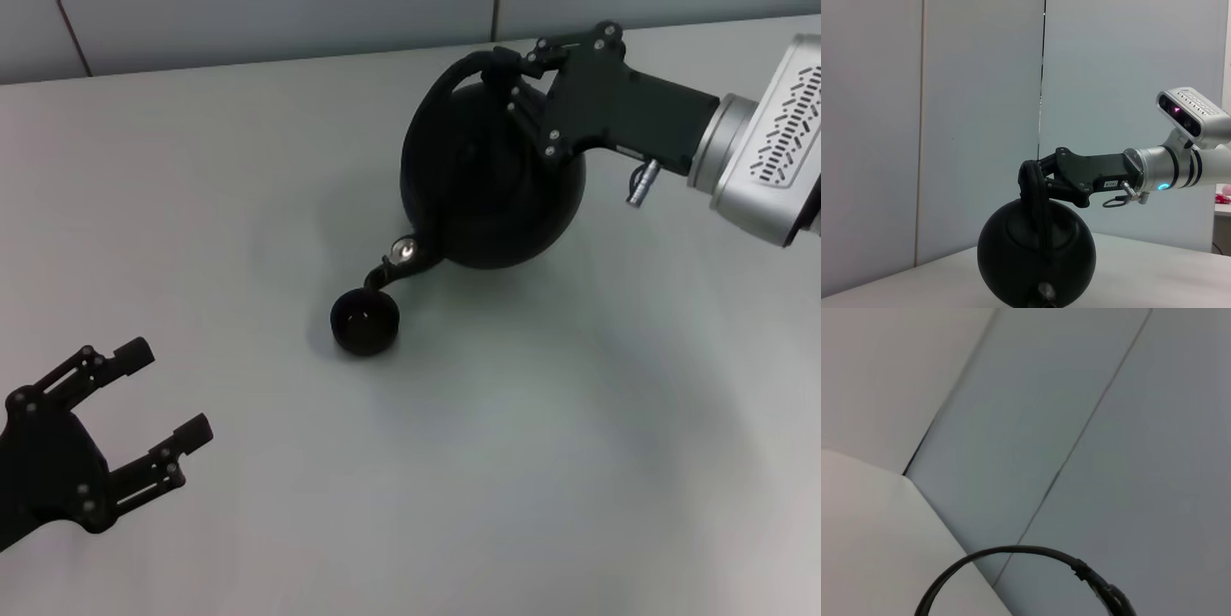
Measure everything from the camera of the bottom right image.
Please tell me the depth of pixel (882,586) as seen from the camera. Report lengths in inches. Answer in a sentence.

Measured from the camera, pixel (882,586) is 16.9 in away.

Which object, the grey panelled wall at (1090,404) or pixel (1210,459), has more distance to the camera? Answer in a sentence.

Looking at the grey panelled wall at (1090,404) and pixel (1210,459), the one further back is the grey panelled wall at (1090,404).

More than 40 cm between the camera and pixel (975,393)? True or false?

true

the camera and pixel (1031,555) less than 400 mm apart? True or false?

false

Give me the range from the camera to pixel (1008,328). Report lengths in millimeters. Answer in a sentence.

The z-distance from the camera to pixel (1008,328) is 764 mm.

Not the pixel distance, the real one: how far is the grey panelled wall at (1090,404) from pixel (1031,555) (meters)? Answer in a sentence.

The grey panelled wall at (1090,404) and pixel (1031,555) are 0.235 m apart.

